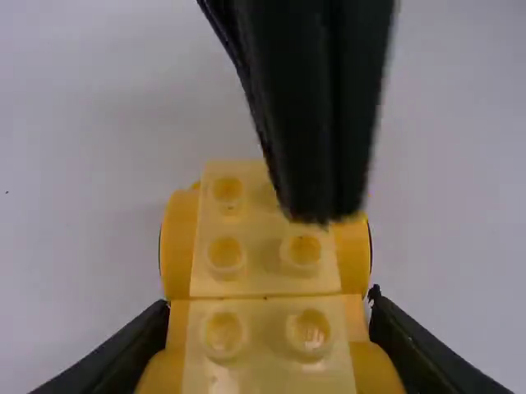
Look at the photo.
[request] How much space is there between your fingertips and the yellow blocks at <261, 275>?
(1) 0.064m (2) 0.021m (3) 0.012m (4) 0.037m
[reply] 4
